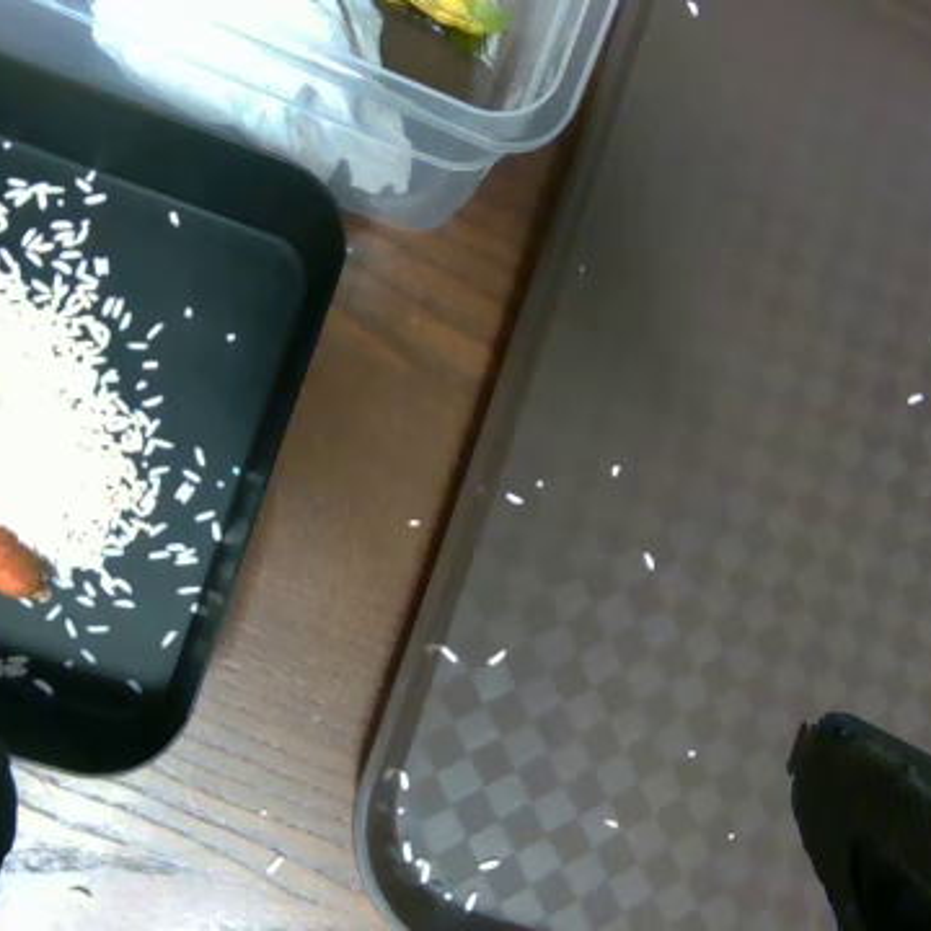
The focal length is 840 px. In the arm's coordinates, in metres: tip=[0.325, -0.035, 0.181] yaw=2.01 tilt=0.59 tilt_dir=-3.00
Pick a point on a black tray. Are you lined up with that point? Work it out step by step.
Black tray: at (239, 262)
Where the gripper would land: (283, 626)
Error right in the picture: about -0.017 m
Error up in the picture: about 0.123 m
Picture right, in the arm's axes = (cos(yaw), sin(yaw)) = (cos(2.01), sin(2.01)) = (-0.425, 0.905)
Picture up, in the arm's axes = (-sin(yaw), cos(yaw)) = (-0.905, -0.425)
Move = error right * picture right + error up * picture up = -0.017 * (-0.425, 0.905) + 0.123 * (-0.905, -0.425) = (-0.104, -0.068) m
Goal = tip + move = (0.325, -0.035) + (-0.104, -0.068) = (0.221, -0.103) m
Distance to move = sqrt((-0.104)^2 + (-0.068)^2) = 0.124 m
Lined up (within 0.02 m)? 0.124 >= 0.02, so no
